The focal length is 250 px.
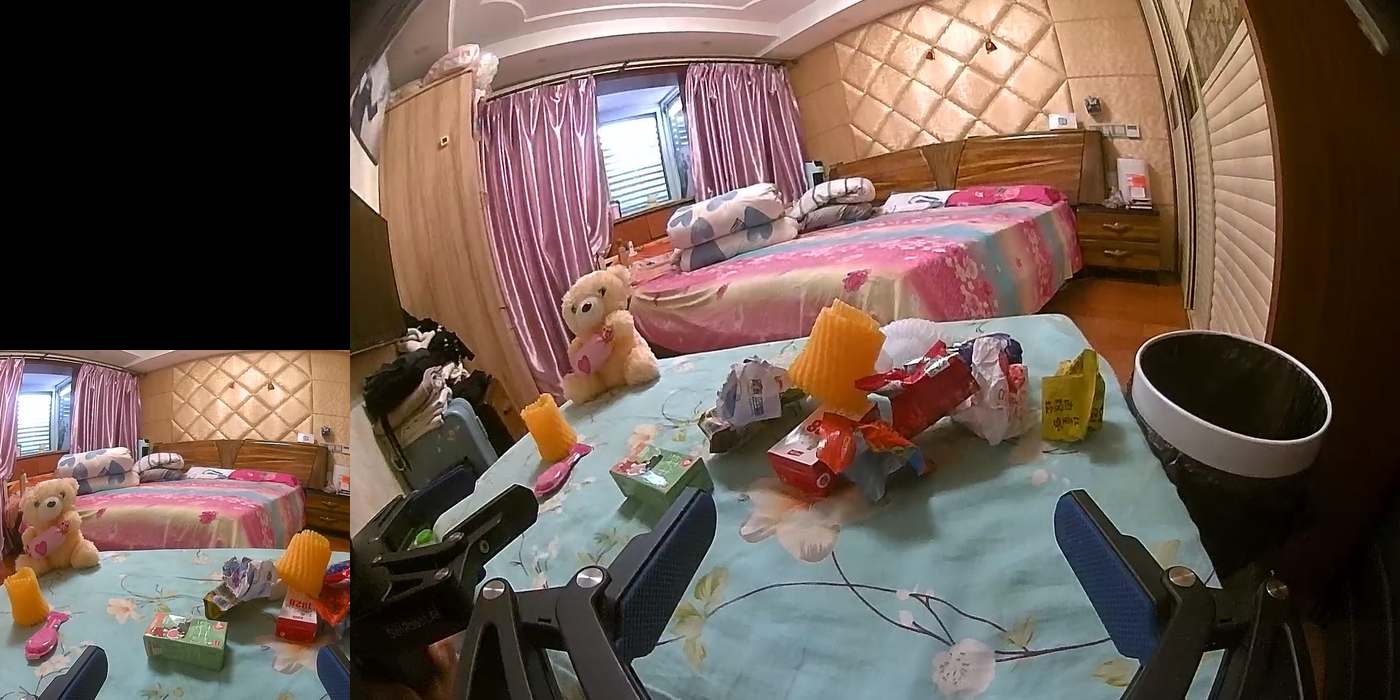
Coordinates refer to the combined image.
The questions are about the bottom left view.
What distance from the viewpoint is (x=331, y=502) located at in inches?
75.75

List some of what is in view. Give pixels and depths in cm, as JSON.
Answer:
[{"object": "teddy bear", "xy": [56, 527], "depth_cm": 58.6}, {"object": "bed", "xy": [192, 510], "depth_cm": 88.7}, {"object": "red box", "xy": [295, 624], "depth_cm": 29.6}, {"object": "pink hairbrush", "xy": [45, 636], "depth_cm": 33.7}, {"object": "green carton", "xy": [186, 640], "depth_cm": 28.1}]

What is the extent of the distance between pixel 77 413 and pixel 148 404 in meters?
0.985

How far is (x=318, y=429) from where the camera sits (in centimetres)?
208.1

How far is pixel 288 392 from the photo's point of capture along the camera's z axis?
7.183ft

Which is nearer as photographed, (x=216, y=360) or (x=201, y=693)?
(x=201, y=693)

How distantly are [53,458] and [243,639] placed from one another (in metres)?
3.012

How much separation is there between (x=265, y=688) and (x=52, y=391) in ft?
11.822

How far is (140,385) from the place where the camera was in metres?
3.188

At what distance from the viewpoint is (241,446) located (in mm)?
2441

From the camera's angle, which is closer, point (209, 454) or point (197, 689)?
point (197, 689)

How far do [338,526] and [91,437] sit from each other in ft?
8.788

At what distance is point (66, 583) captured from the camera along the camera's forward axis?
0.538 m

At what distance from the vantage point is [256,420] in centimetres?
240.3

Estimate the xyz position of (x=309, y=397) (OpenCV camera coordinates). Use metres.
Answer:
(1.235, -1.335, 2.085)

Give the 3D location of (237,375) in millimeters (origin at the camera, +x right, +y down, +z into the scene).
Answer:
(602, -1691, 2457)

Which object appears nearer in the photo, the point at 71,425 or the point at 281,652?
the point at 281,652

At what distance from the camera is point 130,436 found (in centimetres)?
318.7
